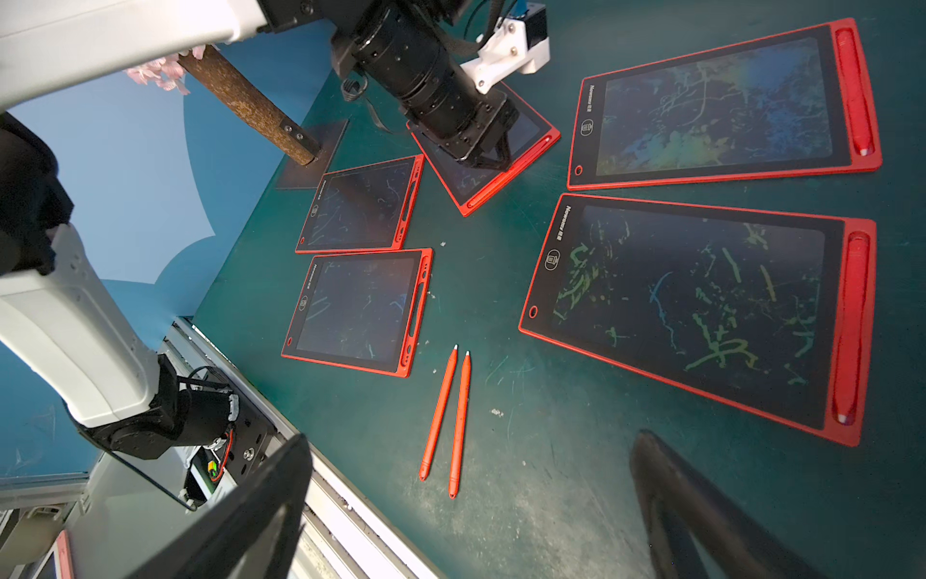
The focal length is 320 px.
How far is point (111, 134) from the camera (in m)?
0.52
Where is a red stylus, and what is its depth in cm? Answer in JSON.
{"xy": [847, 408], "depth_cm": 20.1}
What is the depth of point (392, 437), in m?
0.34
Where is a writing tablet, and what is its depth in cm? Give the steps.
Location: (721, 300)
Endpoints: (686, 389), (743, 210)
Size in the image = sqrt((743 - 686)**2 + (389 - 210)**2) = 188 px
Real size ~ 14.5 cm
Depth = focal length * real size / size in the image = 320 * 14.5 / 188 = 24.7 cm
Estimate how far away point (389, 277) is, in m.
0.42
